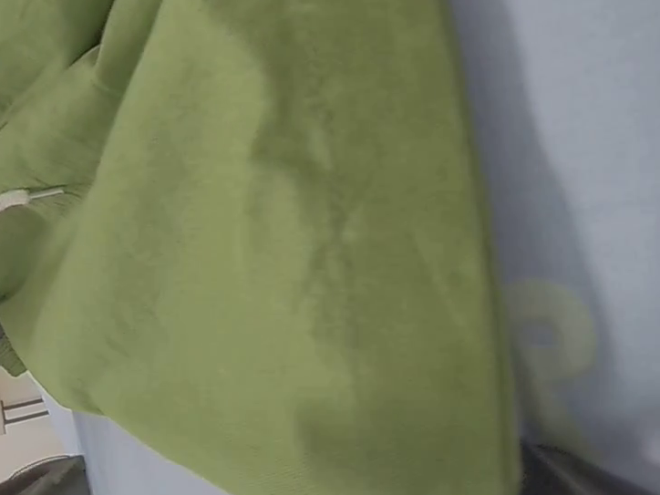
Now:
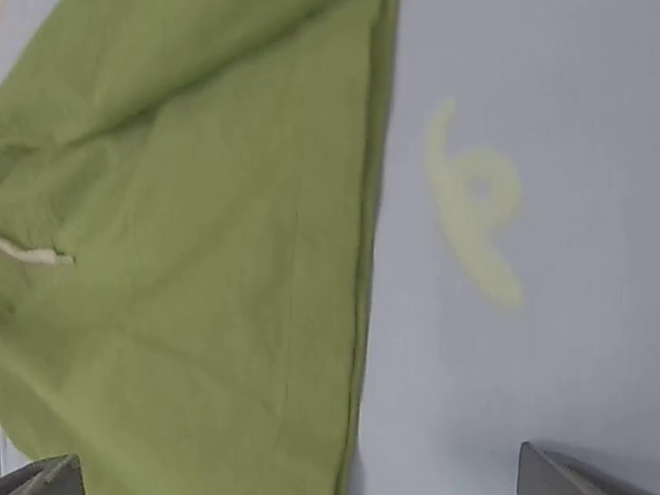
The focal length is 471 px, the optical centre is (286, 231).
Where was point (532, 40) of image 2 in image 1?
[607, 101]
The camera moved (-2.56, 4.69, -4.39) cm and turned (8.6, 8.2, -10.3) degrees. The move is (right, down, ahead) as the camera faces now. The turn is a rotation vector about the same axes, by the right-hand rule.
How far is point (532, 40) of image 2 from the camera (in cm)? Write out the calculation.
In image 1: (607, 101)
Lens distortion: too large to triangulate
Depth by eye ≈ 10.7 cm
